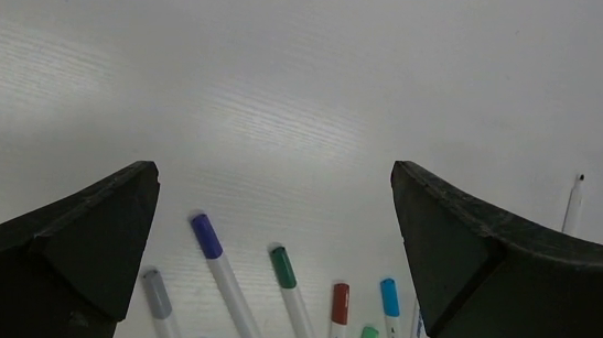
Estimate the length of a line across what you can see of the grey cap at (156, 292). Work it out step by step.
True span ≈ 3.4 cm
Opposite edges: (149, 269), (164, 318)
Apparent span = √((164 - 149)² + (318 - 269)²) = 51 px
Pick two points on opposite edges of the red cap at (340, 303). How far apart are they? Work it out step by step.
True span ≈ 3.2 cm
Opposite edges: (339, 323), (342, 283)
Apparent span = √((342 - 339)² + (323 - 283)²) = 40 px
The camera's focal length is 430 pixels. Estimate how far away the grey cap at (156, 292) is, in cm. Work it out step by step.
Distance = focal length · true span / apparent span = 430 · 3.4 / 51 = 28.7 cm
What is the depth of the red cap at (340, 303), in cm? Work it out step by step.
Distance = focal length · true span / apparent span = 430 · 3.2 / 40 = 34.4 cm
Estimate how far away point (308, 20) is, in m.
0.337
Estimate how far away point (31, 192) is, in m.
0.254
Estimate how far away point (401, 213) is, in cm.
13.9
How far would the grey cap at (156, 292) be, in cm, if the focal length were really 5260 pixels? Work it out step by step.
Distance = focal length · true span / apparent span = 5260 · 3.4 / 51 = 350.7 cm
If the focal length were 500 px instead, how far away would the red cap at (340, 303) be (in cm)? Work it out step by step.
Distance = focal length · true span / apparent span = 500 · 3.2 / 40 = 40.0 cm
